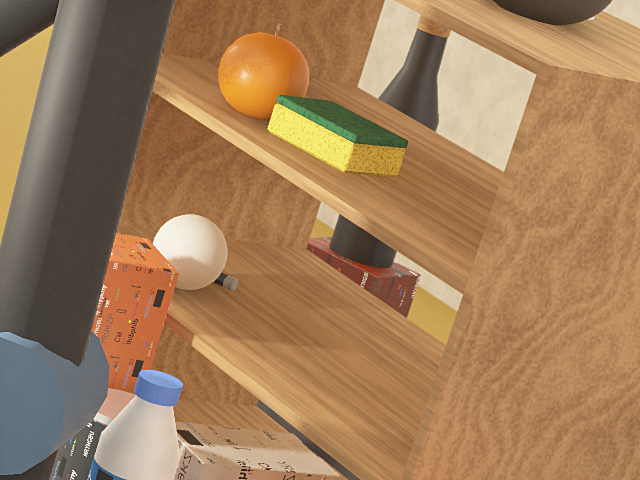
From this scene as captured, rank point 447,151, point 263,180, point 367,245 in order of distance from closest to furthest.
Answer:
point 447,151 < point 263,180 < point 367,245

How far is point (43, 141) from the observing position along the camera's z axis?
1.555m

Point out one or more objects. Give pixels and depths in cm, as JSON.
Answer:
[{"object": "sponge", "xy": [337, 136], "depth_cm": 179.2}, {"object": "ball", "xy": [193, 250], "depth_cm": 189.2}]

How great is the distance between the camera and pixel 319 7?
6.800 ft

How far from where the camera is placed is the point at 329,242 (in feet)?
7.610

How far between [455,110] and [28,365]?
13.953 feet

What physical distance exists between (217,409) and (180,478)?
0.305 metres

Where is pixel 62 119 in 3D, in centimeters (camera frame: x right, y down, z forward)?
(-15.6, -7.3, 154.7)

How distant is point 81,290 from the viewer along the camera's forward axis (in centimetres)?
157.7

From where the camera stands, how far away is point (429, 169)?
1.888 m

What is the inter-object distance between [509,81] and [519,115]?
0.288 feet

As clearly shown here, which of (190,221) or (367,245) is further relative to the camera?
(367,245)

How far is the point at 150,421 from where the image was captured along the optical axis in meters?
1.675

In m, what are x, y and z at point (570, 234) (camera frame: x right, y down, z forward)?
(0.158, -0.003, 1.612)

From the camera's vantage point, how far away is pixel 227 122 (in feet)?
6.001

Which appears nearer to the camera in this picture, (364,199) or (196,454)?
(364,199)

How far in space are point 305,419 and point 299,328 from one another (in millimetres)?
214

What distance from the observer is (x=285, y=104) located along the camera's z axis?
182.8 cm
